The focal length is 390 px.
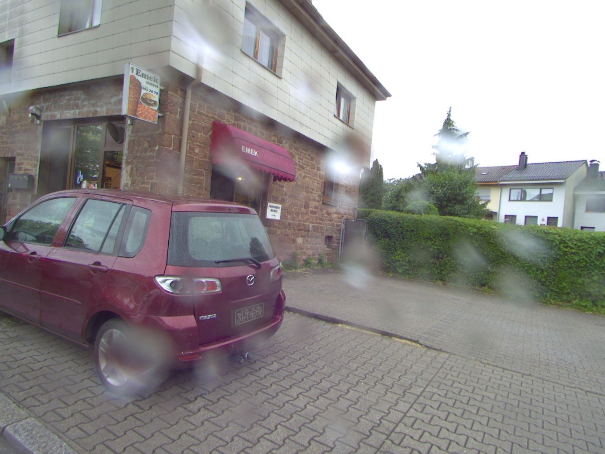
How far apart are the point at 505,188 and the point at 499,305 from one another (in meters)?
34.8

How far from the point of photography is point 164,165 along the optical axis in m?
7.65

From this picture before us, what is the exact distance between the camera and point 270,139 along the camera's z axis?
1041 cm

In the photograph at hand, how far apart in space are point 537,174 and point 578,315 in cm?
3459

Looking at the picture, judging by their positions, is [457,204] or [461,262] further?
[457,204]

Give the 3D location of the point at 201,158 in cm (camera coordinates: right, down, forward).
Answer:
(-212, -139, 841)

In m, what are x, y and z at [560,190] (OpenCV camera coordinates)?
(24.34, -3.29, 35.56)

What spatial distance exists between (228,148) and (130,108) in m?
1.99

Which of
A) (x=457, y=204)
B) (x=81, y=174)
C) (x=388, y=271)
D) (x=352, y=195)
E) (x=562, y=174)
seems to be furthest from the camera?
(x=562, y=174)

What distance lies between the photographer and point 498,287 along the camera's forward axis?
1116 centimetres

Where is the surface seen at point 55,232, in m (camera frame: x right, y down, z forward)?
(-2.19, 0.05, 3.58)

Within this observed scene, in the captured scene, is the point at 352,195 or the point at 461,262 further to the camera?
the point at 352,195

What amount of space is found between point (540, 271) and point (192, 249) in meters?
10.8

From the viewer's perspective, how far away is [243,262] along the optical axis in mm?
3335

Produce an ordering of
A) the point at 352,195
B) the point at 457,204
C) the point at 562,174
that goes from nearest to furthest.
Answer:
the point at 352,195 < the point at 457,204 < the point at 562,174

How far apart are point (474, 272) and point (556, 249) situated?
7.43 feet

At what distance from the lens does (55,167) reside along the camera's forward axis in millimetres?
10140

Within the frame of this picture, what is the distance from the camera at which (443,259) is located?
1222 cm

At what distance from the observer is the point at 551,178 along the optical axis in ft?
116

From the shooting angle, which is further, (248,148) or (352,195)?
(352,195)

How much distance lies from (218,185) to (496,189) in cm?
3832

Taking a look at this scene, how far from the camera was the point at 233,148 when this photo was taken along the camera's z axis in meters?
8.27

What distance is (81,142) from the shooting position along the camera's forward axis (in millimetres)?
9767
